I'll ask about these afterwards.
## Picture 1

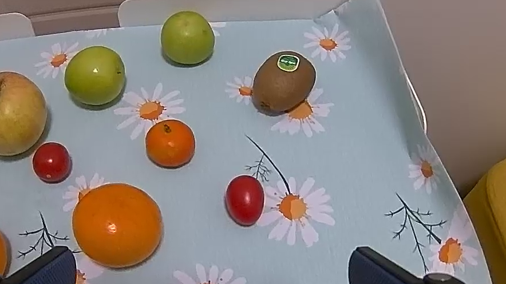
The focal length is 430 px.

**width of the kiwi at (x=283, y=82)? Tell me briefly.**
Measured across, the kiwi at (x=283, y=82) comes to 1.9 inches.

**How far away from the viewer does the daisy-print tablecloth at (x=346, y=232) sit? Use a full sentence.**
The range from the camera to the daisy-print tablecloth at (x=346, y=232) is 12.1 inches.

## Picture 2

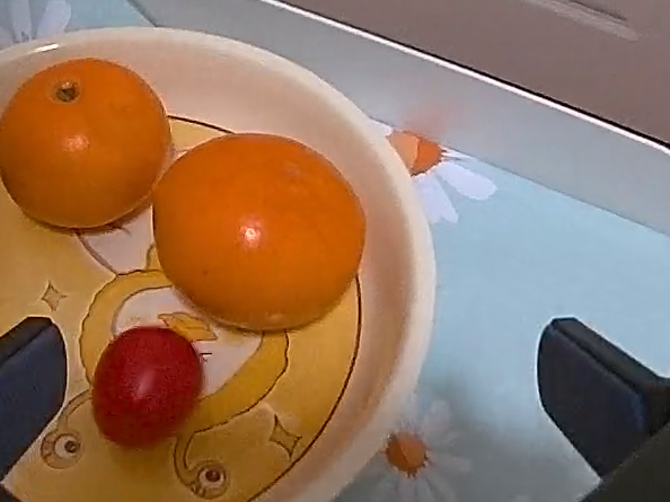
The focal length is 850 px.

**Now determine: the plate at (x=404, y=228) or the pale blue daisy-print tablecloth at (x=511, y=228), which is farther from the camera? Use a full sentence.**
Of the plate at (x=404, y=228) and the pale blue daisy-print tablecloth at (x=511, y=228), the more distant from the viewpoint is the pale blue daisy-print tablecloth.

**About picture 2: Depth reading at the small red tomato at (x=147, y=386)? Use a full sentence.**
The small red tomato at (x=147, y=386) appears at a camera distance of 8.3 inches.

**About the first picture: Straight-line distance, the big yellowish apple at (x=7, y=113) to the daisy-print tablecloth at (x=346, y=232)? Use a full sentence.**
The Euclidean distance from the big yellowish apple at (x=7, y=113) to the daisy-print tablecloth at (x=346, y=232) measures 11.1 inches.

